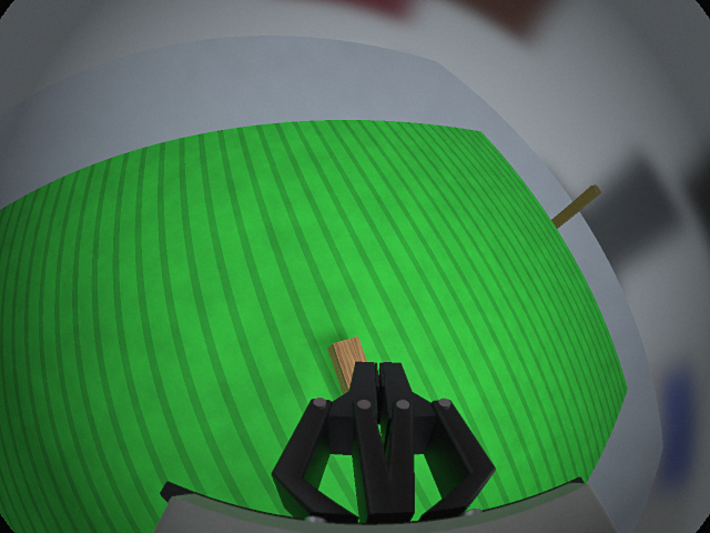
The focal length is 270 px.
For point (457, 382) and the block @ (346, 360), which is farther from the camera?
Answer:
point (457, 382)
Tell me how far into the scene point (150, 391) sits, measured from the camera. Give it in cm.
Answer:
25.9 centimeters
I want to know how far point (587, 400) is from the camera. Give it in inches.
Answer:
18.3 inches
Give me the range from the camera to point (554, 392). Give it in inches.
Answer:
17.5 inches
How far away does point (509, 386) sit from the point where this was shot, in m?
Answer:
0.422 meters
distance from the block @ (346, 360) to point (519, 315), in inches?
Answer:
16.4 inches
